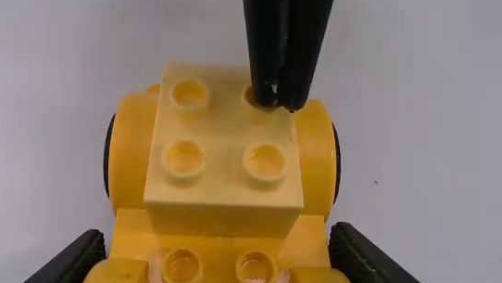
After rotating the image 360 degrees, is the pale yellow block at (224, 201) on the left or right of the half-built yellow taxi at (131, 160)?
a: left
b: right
b: right
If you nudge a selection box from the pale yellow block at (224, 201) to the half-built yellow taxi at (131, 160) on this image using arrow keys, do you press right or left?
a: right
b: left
b: left
